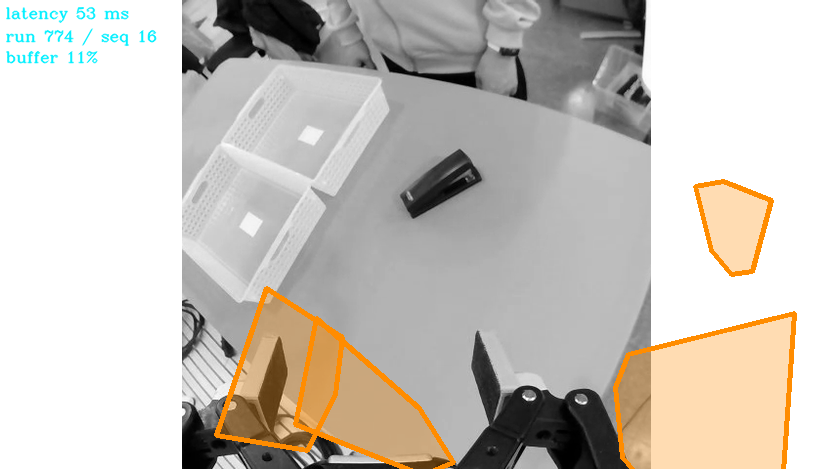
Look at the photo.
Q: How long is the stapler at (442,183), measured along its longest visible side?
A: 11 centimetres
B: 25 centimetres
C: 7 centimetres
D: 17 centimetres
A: A
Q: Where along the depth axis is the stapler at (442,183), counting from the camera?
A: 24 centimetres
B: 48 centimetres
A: B
